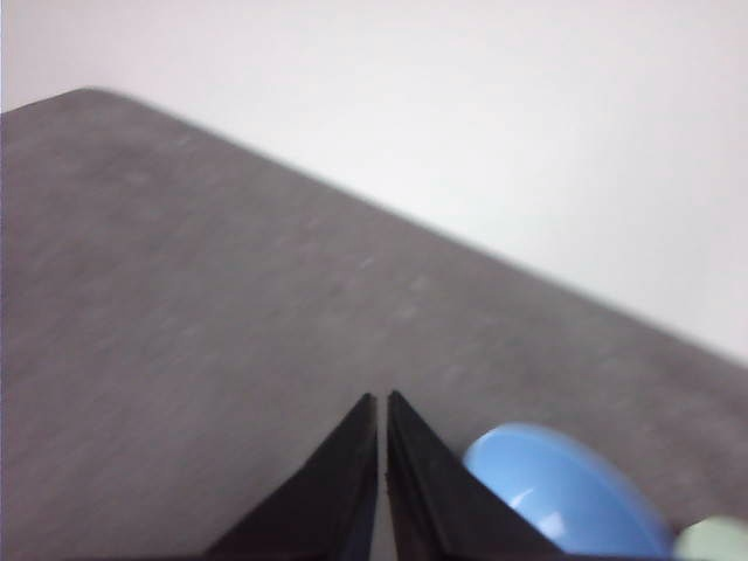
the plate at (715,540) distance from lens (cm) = 39.8
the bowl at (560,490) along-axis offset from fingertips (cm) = 17.0
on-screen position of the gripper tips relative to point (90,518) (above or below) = above
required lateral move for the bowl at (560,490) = right
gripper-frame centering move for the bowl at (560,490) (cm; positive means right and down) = (+11.3, +17.6)
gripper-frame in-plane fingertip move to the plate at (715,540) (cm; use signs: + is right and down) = (+24.9, +25.1)
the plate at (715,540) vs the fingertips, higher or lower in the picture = lower
